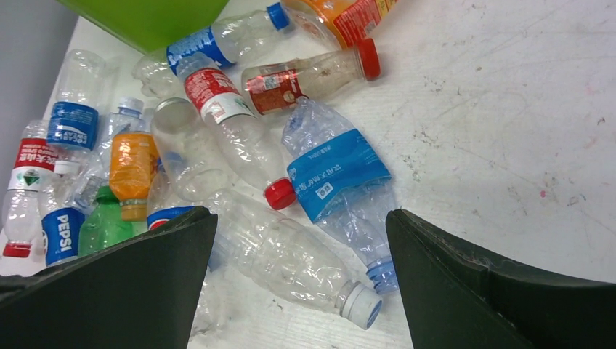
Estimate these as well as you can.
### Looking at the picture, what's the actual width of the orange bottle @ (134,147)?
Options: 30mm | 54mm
54mm

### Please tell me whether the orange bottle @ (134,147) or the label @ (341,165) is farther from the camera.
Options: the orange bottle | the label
the orange bottle

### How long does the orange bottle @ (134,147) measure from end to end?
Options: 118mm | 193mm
118mm

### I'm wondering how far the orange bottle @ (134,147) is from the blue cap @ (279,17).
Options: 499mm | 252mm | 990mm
252mm

